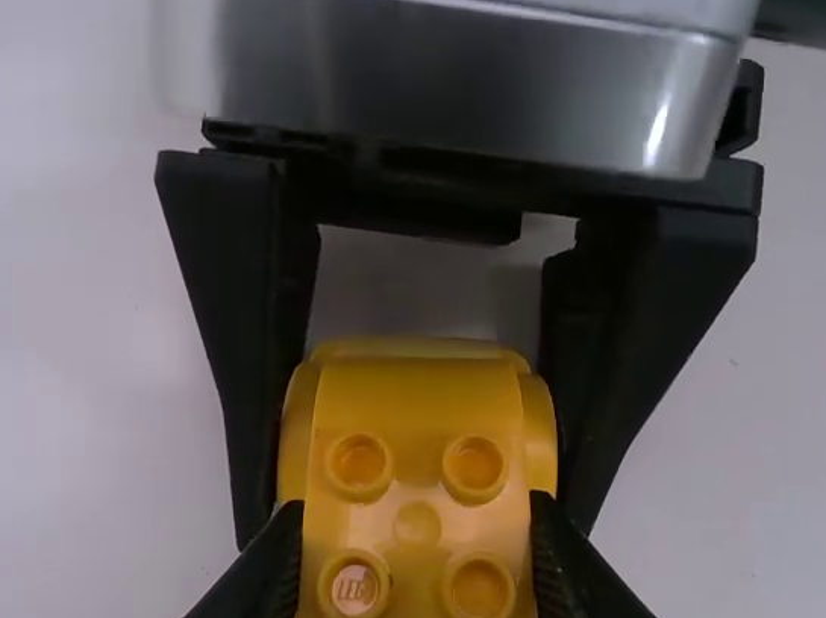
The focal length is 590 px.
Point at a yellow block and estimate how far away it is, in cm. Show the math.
Pixel: (419, 443)
Endpoints: (305, 506), (528, 506)
Size in the image = 528 - 305 = 223 px
Actual size: about 3.1 cm
Depth = focal length * actual size / size in the image = 590 * 3.1 / 223 = 8.2 cm
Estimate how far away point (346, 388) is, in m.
0.094
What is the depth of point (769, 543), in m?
0.138
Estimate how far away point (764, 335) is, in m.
0.161
